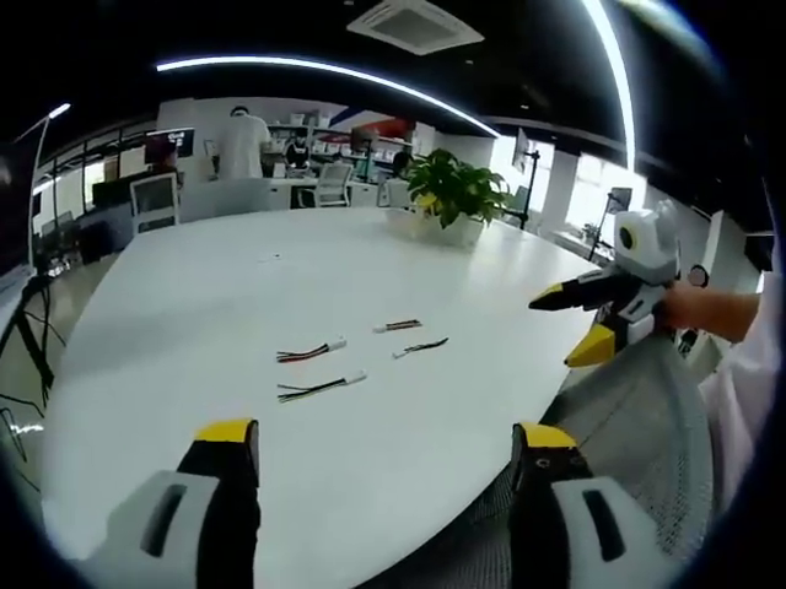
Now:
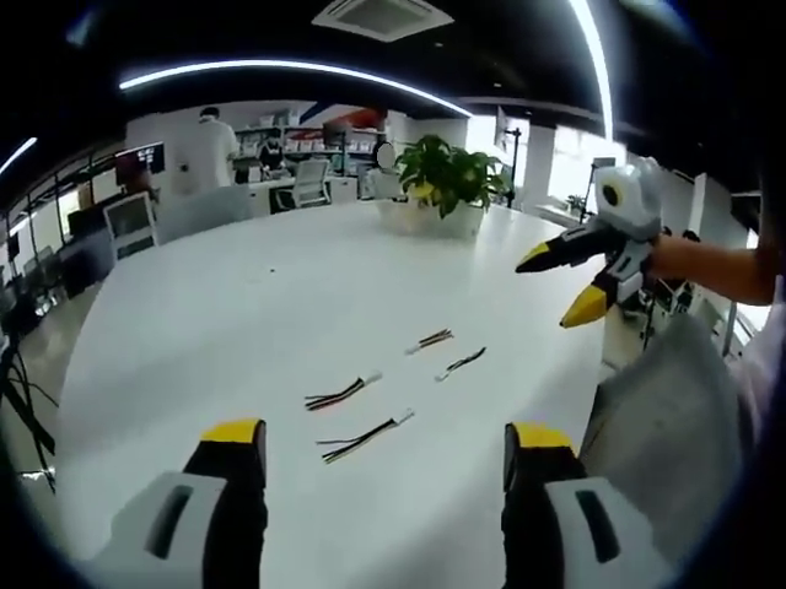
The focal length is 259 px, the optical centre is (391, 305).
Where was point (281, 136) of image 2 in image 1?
[309, 137]
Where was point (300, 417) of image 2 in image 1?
[269, 366]
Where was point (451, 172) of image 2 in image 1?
[454, 185]
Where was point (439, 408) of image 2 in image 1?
[388, 378]
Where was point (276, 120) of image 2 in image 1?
[307, 120]
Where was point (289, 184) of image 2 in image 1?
[311, 184]
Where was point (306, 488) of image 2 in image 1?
[257, 419]
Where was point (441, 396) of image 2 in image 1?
[393, 370]
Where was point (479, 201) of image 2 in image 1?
[481, 216]
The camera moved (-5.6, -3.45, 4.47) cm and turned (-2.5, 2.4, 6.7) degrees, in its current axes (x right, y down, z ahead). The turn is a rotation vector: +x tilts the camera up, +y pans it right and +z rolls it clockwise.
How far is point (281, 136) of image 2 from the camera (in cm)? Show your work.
Same point in image 1: (309, 137)
Lens distortion: too large to triangulate
Depth ≈ 455.8 cm
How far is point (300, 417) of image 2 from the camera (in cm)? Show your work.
Same point in image 1: (269, 366)
Lens distortion: too large to triangulate
Depth ≈ 22.8 cm
